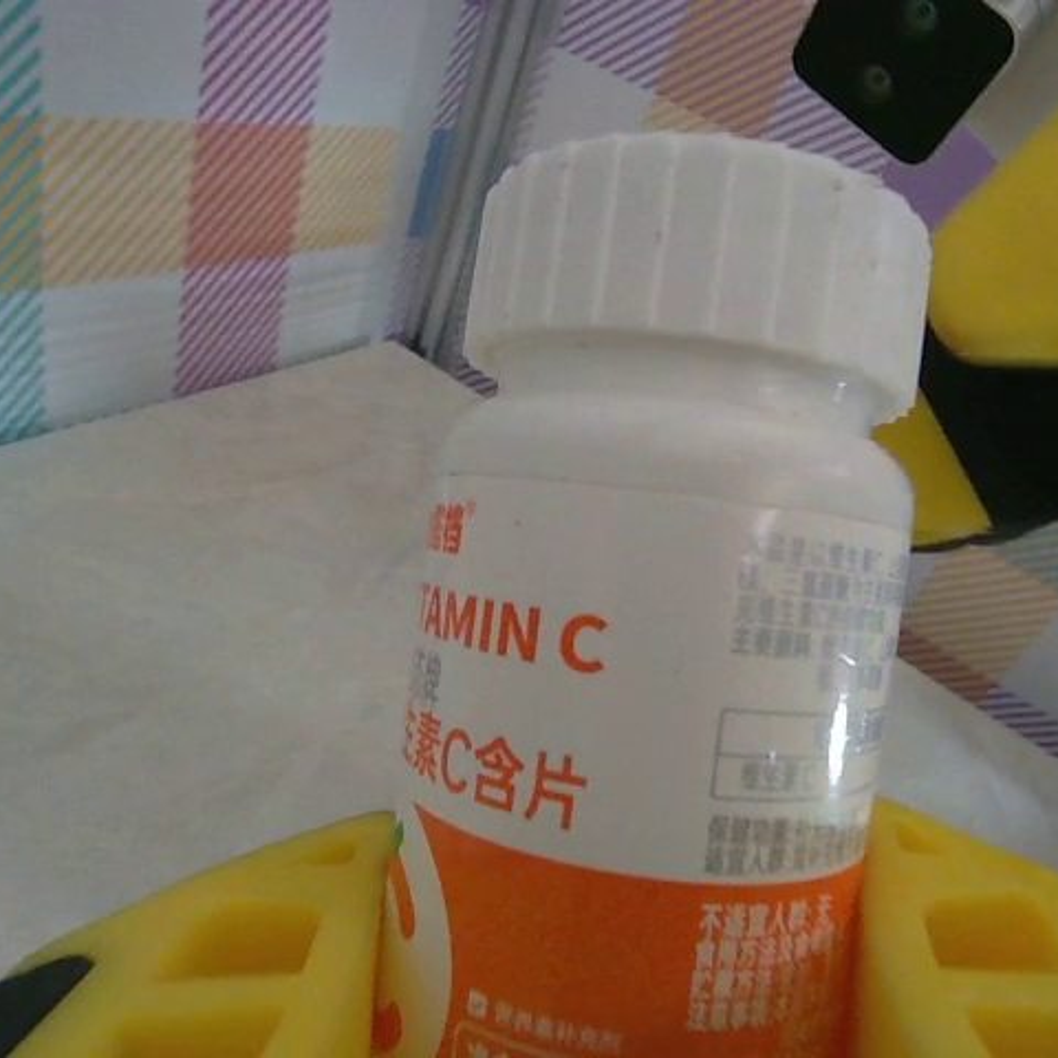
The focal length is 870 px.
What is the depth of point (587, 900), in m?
0.061
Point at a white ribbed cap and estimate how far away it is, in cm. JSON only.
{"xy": [772, 247], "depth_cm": 6.3}
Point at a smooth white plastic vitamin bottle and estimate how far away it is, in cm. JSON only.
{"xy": [657, 607], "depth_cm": 6.1}
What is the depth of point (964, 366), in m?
0.201
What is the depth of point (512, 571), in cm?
6.4
